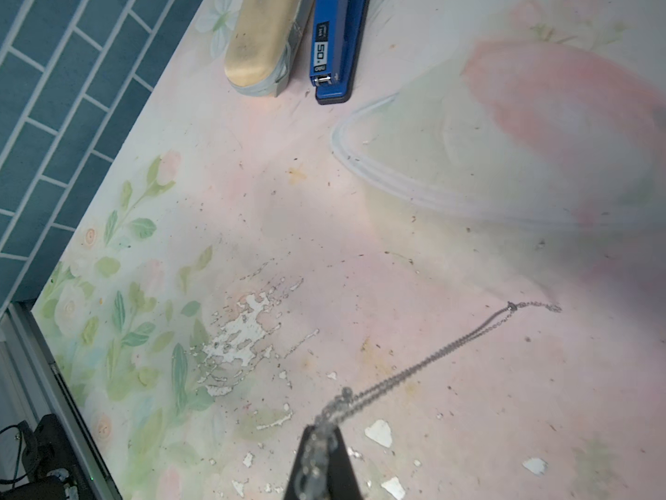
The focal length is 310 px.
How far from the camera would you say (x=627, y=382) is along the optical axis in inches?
7.94

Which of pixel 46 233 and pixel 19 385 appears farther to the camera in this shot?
pixel 46 233

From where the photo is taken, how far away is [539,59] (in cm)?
26.0

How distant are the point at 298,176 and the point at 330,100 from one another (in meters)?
0.075

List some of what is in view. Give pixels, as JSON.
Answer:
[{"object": "necklace", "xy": [434, 356]}]

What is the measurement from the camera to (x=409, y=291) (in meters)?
0.256

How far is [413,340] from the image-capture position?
0.247 m

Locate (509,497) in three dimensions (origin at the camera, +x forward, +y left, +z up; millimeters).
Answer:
(207, -114, -151)

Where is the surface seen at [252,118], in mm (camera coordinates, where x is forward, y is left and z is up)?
(353, 91, 138)

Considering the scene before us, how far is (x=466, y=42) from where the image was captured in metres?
0.283

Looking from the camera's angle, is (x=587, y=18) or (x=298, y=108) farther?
(x=298, y=108)

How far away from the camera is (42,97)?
1.258 ft

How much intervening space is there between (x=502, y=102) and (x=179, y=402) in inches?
15.49

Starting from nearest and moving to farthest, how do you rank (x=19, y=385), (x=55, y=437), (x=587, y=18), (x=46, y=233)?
(x=587, y=18)
(x=55, y=437)
(x=19, y=385)
(x=46, y=233)

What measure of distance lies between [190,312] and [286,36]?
0.913ft

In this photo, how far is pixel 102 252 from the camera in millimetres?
406

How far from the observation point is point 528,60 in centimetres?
26.3

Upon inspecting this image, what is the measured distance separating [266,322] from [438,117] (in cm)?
23.0
